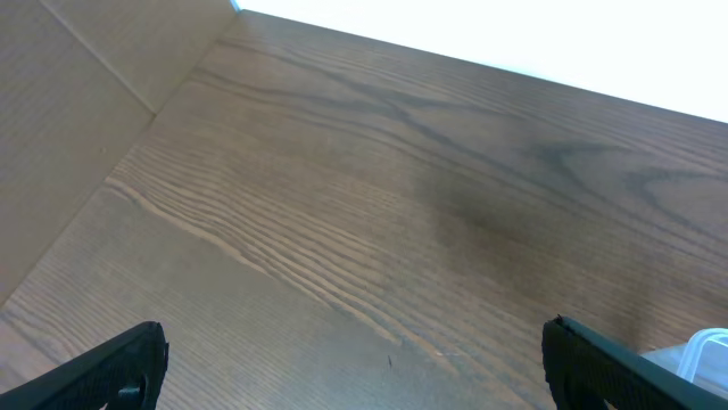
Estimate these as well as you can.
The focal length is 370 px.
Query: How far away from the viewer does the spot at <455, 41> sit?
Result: 18.4 in
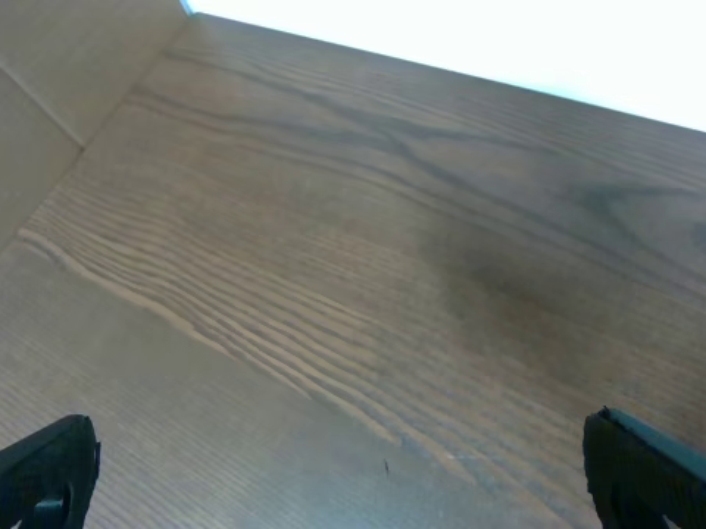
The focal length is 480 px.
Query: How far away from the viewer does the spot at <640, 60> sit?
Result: 15.3 in
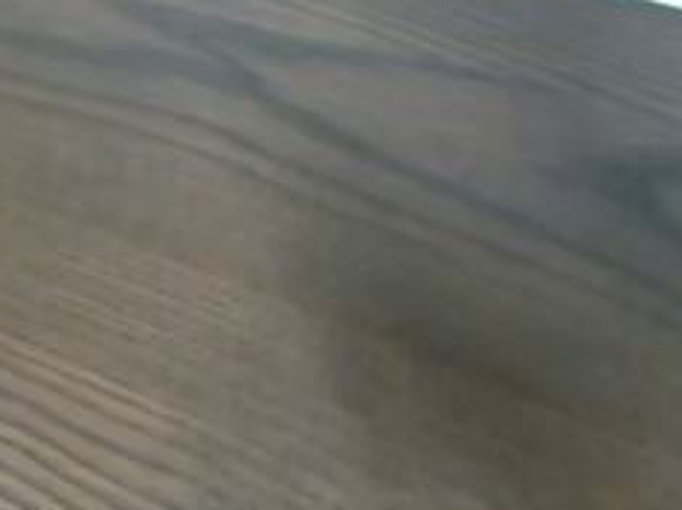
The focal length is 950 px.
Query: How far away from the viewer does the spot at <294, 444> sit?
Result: 15.2 in
